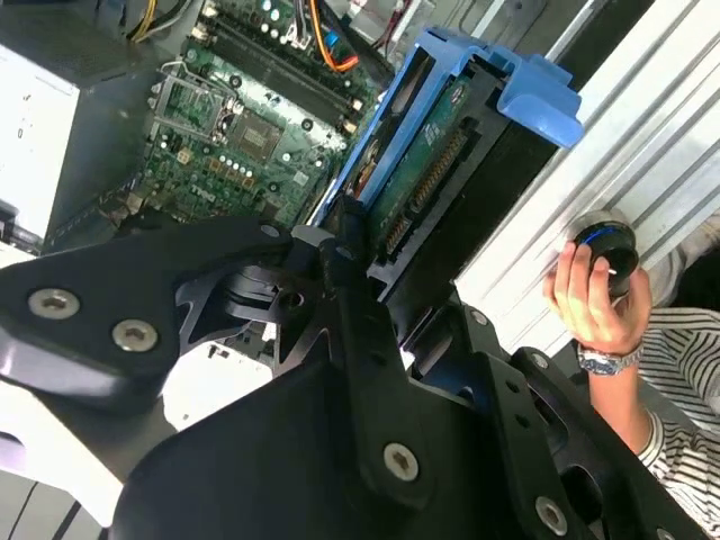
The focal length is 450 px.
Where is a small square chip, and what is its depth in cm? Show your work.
Pixel: (253, 135)
Endpoints: (233, 123), (274, 148)
Size in the image = √((274 - 233)² + (148 - 123)²) = 48 px
True size ≈ 4.4 cm
Depth = focal length × true size / size in the image = 450 × 4.4 / 48 = 41.3 cm
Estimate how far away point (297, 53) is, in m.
0.38
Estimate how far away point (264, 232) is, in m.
0.11
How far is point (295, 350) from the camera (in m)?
0.10
